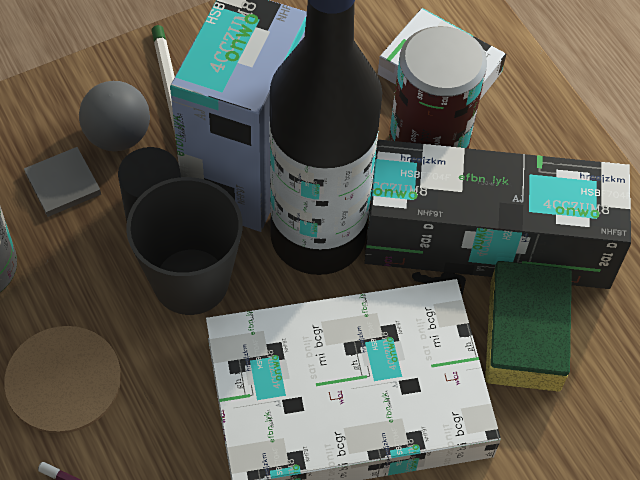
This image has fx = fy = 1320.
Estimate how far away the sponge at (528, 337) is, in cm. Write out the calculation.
True size: about 9.3 cm
Edge pixels: (526, 387), (533, 265)
Apparent size = sqrt((533 - 526)^2 + (387 - 265)^2) = 122 px
Distance = focal length * true size / apparent size = 1320 * 9.3 / 122 = 100.6 cm
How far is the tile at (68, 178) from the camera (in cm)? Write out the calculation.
True size: about 4.6 cm
Edge pixels: (35, 192), (89, 170)
Apparent size = sqrt((89 - 35)^2 + (192 - 170)^2) = 58 px
Distance = focal length * true size / apparent size = 1320 * 4.6 / 58 = 104.7 cm
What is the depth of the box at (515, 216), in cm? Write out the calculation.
True size: about 19.3 cm
Edge pixels: (370, 201), (630, 228)
Apparent size = sqrt((630 - 370)^2 + (228 - 201)^2) = 261 px
Distance = focal length * true size / apparent size = 1320 * 19.3 / 261 = 97.6 cm
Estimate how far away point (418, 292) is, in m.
0.98
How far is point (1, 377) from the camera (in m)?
0.98
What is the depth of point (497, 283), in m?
0.99
